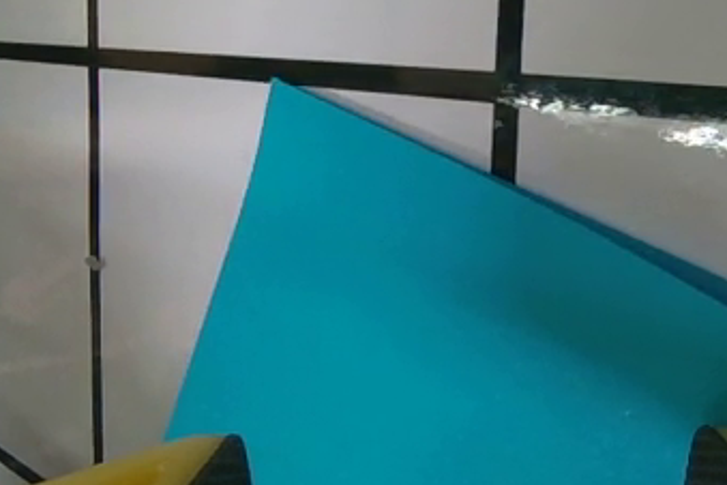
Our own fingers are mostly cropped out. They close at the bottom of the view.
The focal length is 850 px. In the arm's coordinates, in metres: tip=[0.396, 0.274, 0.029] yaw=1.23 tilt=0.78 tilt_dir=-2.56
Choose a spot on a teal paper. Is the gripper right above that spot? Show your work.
Teal paper: at (464, 380)
Where the gripper would land: (547, 437)
Gap right in the image ≈ -0.013 m
Gap up in the image ≈ 0.005 m
Image right, in the arm's axes = (cos(yaw), sin(yaw)) = (cos(1.23), sin(1.23)) = (0.334, 0.942)
Image up, in the arm's axes = (-sin(yaw), cos(yaw)) = (-0.942, 0.334)
Move = gap right × image right + gap up × image up = -0.013 × (0.334, 0.942) + 0.005 × (-0.942, 0.334) = (-0.009, -0.011) m
New position = tip + move = (0.396, 0.274) + (-0.009, -0.011) = (0.387, 0.263) m
Distance to move = √((-0.009)² + (-0.011)²) = 0.014 m
Lined up (within 0.02 m)? 0.014 < 0.02, so yes
